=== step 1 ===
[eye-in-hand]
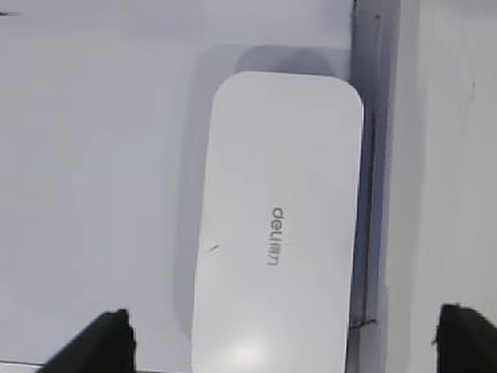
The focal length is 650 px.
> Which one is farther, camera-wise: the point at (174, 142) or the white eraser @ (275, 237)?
The point at (174, 142)
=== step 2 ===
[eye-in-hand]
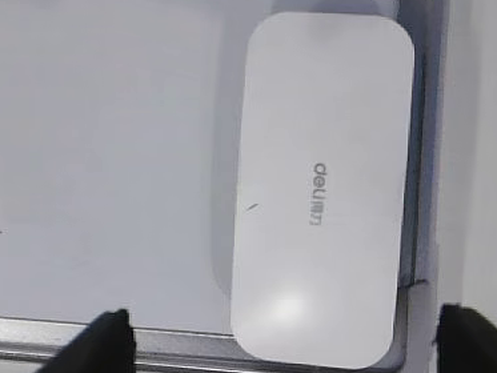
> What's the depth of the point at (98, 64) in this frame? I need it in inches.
11.3 in
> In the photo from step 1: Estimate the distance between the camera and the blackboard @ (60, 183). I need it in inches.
12.0 in
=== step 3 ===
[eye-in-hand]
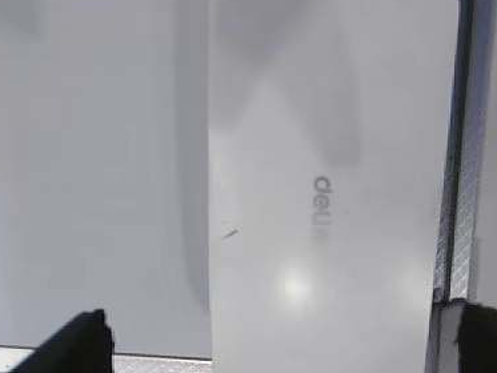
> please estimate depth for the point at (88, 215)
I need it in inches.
8.8 in
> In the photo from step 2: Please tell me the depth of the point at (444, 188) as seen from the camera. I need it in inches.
10.6 in
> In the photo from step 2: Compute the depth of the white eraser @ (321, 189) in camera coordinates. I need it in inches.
9.4 in
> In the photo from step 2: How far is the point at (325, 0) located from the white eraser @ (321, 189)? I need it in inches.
3.3 in
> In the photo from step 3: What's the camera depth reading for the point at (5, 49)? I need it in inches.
8.4 in
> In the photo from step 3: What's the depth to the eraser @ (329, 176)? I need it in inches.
6.7 in
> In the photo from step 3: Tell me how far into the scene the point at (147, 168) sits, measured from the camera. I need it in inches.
8.4 in
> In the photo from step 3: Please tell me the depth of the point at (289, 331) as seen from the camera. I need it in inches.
7.2 in
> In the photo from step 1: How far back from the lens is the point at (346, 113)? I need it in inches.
10.4 in
